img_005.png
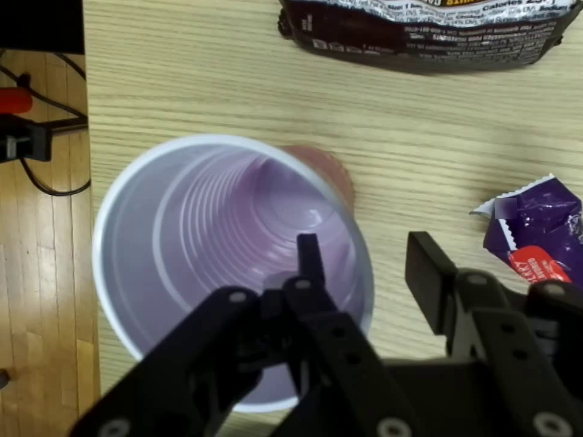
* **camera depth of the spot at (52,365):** 1.44 m
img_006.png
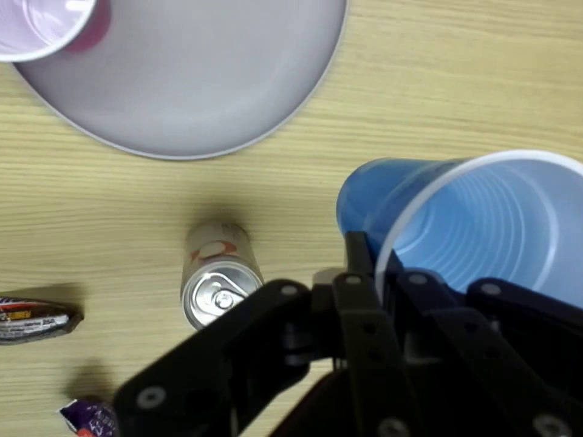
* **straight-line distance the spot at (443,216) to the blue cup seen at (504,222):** 0.04 m
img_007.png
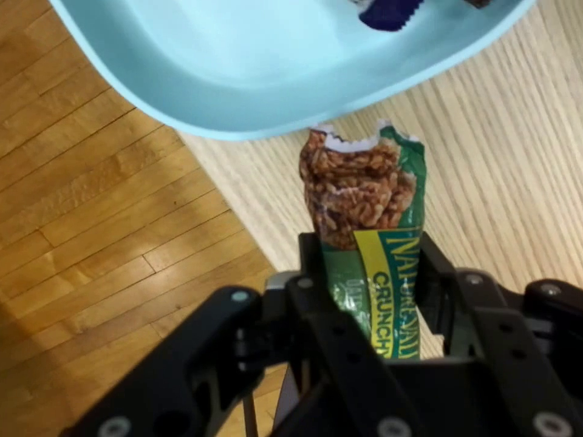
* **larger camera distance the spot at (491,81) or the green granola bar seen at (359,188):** the spot at (491,81)
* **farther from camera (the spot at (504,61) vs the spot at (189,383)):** the spot at (504,61)
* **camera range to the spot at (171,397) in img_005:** 0.09 m
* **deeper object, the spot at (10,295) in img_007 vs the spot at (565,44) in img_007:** the spot at (10,295) in img_007
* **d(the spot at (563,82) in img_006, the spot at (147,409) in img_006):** 0.48 m
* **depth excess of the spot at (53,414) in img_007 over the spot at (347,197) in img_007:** 1.28 m
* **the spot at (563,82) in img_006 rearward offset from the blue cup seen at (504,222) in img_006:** 0.23 m
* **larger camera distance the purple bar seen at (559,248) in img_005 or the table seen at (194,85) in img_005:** the table
